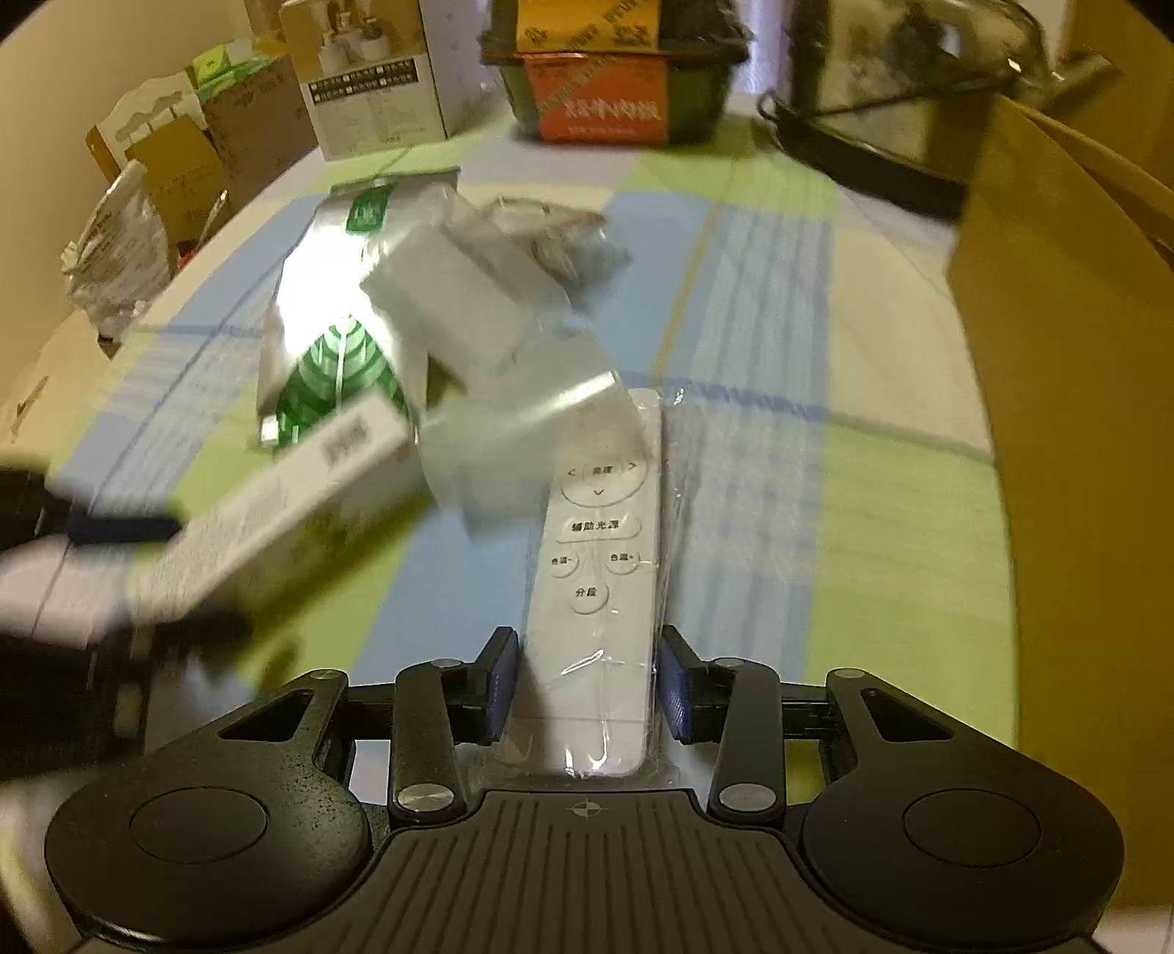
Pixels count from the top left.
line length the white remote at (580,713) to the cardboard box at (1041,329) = 9 inches
